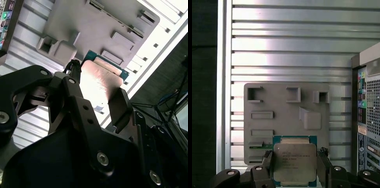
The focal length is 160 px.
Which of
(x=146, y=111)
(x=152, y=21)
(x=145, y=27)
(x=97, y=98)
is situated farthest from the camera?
(x=146, y=111)

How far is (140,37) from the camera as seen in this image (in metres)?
0.34

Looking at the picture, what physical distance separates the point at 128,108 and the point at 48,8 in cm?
31.2

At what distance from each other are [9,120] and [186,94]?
4.244 feet

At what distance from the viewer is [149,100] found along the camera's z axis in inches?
57.72

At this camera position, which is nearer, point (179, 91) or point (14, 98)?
point (14, 98)

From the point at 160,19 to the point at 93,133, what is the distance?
35.5 centimetres

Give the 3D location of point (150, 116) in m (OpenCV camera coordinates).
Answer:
(0.433, 0.171, 1.216)

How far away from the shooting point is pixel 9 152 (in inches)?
2.50

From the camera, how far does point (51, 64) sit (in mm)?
399

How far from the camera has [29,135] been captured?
0.53 m

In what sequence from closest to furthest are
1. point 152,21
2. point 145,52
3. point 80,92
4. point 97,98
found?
point 80,92
point 97,98
point 152,21
point 145,52

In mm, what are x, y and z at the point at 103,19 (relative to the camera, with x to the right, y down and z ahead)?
(22, -164, 342)

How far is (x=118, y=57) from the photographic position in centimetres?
38.3

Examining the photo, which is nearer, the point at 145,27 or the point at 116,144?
the point at 116,144

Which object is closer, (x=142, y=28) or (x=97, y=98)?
(x=97, y=98)

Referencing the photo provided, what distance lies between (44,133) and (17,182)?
19.96 inches

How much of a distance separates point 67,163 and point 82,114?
0.086 feet

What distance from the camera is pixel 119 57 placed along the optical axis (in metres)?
0.38

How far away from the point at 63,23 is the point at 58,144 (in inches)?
13.14

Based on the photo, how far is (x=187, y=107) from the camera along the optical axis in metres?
1.33

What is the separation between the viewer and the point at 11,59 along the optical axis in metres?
0.39

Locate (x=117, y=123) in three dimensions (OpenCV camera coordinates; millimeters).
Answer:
(20, 27, 139)
